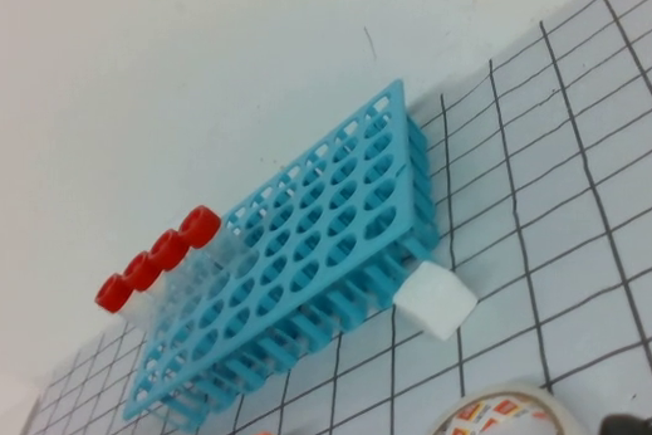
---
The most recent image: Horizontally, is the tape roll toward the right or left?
right
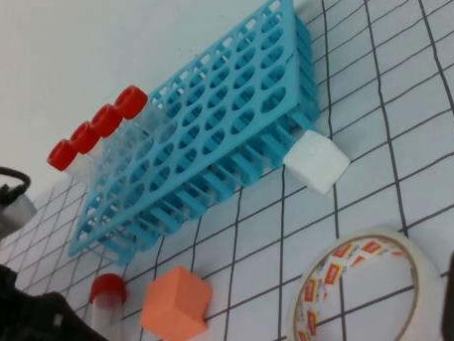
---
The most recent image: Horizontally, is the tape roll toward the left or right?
right
